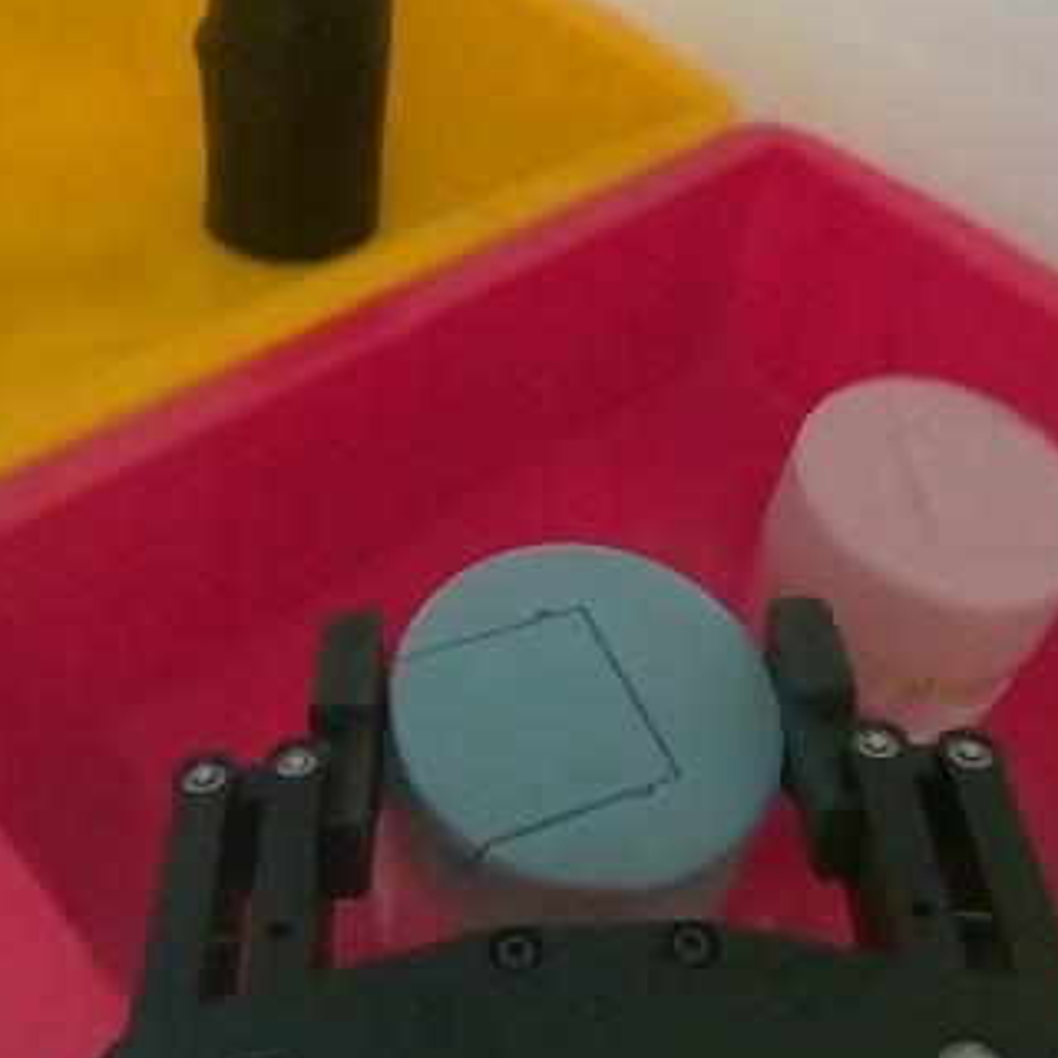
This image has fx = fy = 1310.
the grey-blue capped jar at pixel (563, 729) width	47 millimetres
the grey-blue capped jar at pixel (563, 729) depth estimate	156 millimetres
